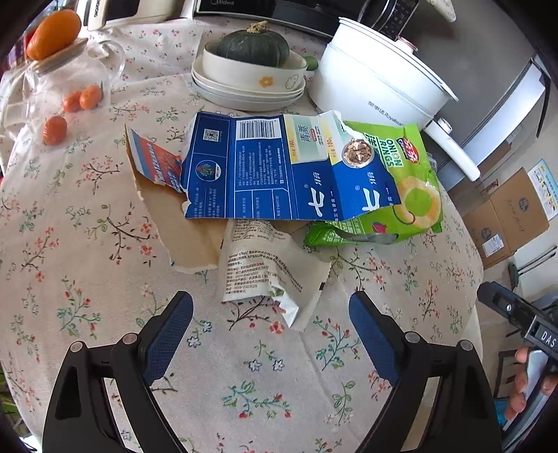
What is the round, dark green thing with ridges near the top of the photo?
It looks like a small squash or pumpkin.
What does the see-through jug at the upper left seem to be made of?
It seems to be made of clear glass or plastic.
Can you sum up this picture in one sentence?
Black gripper fingers reach over a table with a floral cloth, where opened packaging lies in front of some bowls, a jug and a pot.
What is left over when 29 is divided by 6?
5
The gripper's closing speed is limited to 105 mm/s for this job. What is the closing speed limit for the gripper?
105 mm/s
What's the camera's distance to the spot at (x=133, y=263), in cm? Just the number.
14.2
